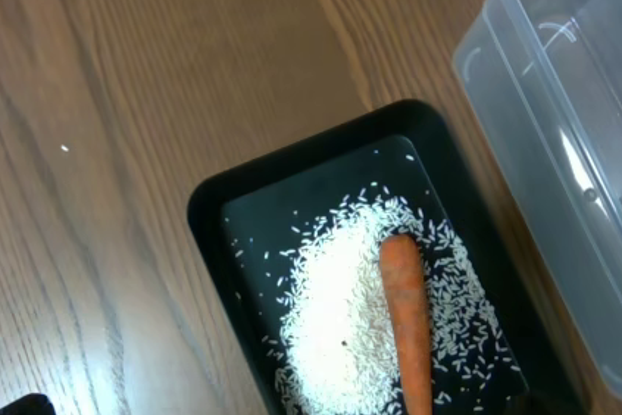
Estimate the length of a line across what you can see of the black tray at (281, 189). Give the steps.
True size ≈ 20.0 cm
Opposite edges: (259, 388), (516, 278)
Apparent size = √((516 − 259)² + (388 − 278)²) = 280 px
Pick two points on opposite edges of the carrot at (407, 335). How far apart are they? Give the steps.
True size ≈ 2.4 cm
Opposite edges: (395, 337), (429, 332)
Apparent size = √((429 − 395)² + (337 − 332)²) = 34 px
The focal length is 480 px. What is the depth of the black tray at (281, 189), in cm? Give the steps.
Depth = focal length × true size ÷ apparent size = 480 × 20.0 ÷ 280 = 34.3 cm
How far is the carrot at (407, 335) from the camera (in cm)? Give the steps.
Depth = focal length × true size ÷ apparent size = 480 × 2.4 ÷ 34 = 33.9 cm
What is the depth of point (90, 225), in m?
0.347
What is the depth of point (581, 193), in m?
0.283
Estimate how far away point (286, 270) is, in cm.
34.6
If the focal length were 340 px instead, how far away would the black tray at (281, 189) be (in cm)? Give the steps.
Depth = focal length × true size ÷ apparent size = 340 × 20.0 ÷ 280 = 24.3 cm
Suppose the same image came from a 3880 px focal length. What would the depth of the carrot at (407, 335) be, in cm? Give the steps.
Depth = focal length × true size ÷ apparent size = 3880 × 2.4 ÷ 34 = 273.9 cm
